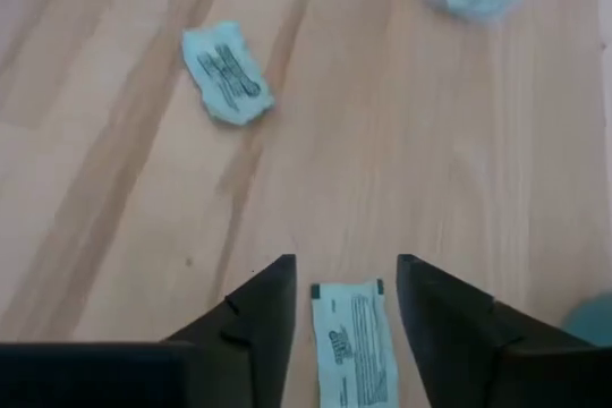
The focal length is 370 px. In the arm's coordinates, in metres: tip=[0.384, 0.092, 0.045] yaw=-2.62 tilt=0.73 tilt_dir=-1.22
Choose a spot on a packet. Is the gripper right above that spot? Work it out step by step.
Packet: at (353, 341)
Where the gripper would land: (318, 290)
Error right in the image ≈ 0.014 m
Error up in the image ≈ -0.020 m
Image right, in the arm's axes = (cos(yaw), sin(yaw)) = (cos(-2.62), sin(-2.62)) = (-0.867, -0.498)
Image up, in the arm's axes = (-sin(yaw), cos(yaw)) = (0.498, -0.867)
Move = error right · image right + error up · image up = 0.014 · (-0.867, -0.498) + (-0.020) · (0.498, -0.867) = (-0.022, 0.010) m
Goal = tip + move = (0.384, 0.092) + (-0.022, 0.010) = (0.362, 0.102) m
Length of the move = √((-0.022)² + 0.010²) = 0.024 m
Lined up (within 0.02 m)? 0.024 ≥ 0.02, so no
